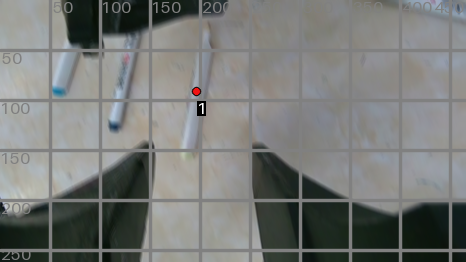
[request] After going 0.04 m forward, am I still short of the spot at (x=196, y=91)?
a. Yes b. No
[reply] a
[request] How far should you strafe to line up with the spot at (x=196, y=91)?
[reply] Left: 0.009 m
